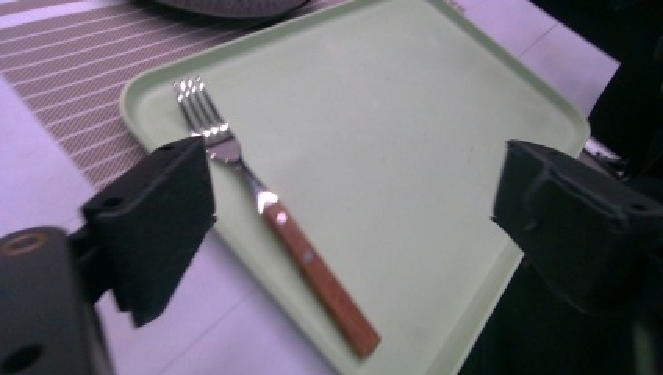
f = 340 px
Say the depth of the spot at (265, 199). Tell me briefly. Around 8.4 inches.
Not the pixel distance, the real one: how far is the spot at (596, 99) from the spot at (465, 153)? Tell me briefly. They're about 10.4 inches apart.
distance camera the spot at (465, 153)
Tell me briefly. That's 11.6 inches.
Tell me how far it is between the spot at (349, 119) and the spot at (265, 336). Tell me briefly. Estimated: 6.7 inches.
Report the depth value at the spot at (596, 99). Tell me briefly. Looks like 16.6 inches.
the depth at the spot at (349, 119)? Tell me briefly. About 10.8 inches from the camera.
